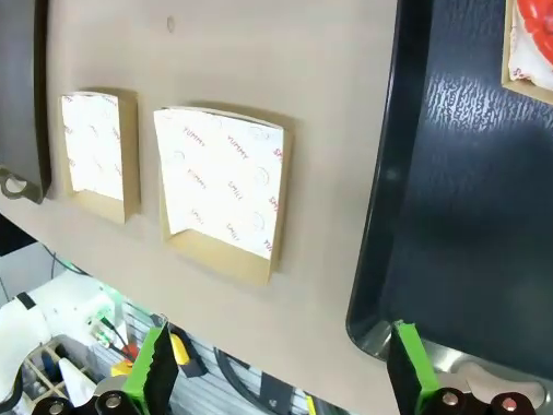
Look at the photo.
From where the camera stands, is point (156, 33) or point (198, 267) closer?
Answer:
Point (156, 33).
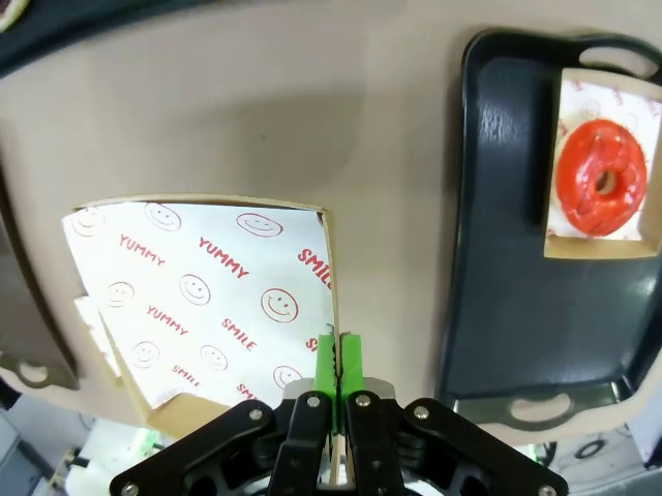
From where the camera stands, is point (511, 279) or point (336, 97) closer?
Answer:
Point (336, 97).
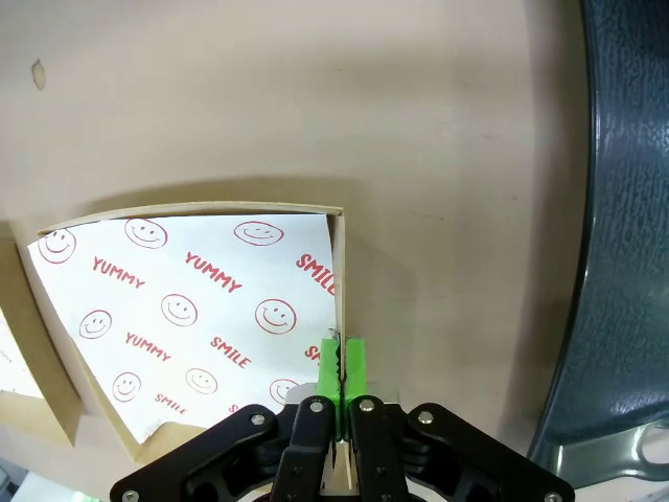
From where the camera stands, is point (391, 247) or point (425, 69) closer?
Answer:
Point (425, 69).
